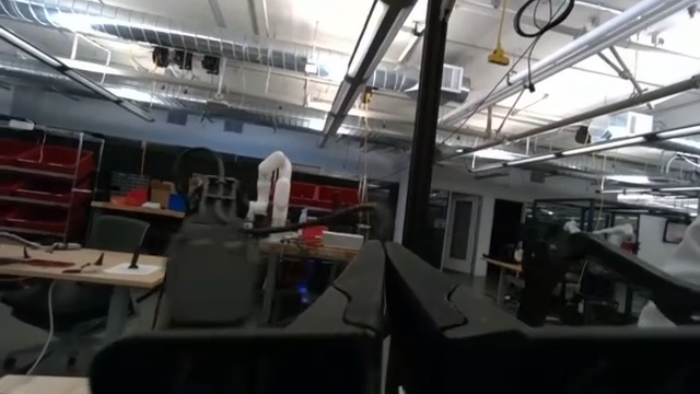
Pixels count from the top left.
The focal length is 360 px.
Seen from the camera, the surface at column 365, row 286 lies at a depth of 0.08 meters.
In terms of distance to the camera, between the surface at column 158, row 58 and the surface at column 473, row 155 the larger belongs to the surface at column 473, row 155.
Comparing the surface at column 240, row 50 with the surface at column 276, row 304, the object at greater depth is the surface at column 240, row 50.
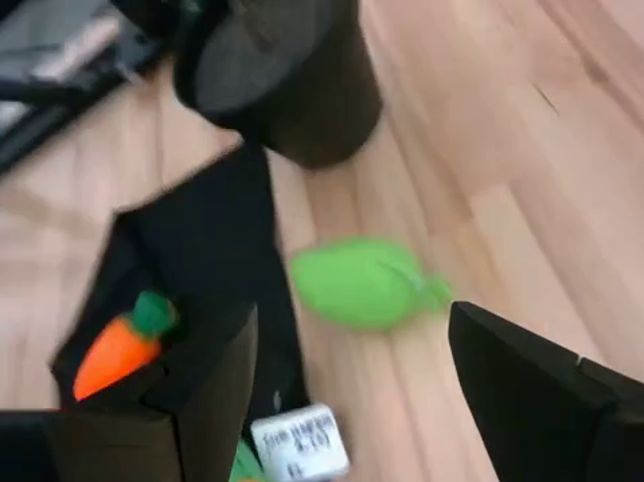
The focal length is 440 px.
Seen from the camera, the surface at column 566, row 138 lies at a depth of 0.24 meters.
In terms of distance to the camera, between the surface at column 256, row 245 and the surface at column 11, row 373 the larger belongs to the surface at column 11, row 373.
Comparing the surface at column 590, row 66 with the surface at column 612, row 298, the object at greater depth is the surface at column 590, row 66.
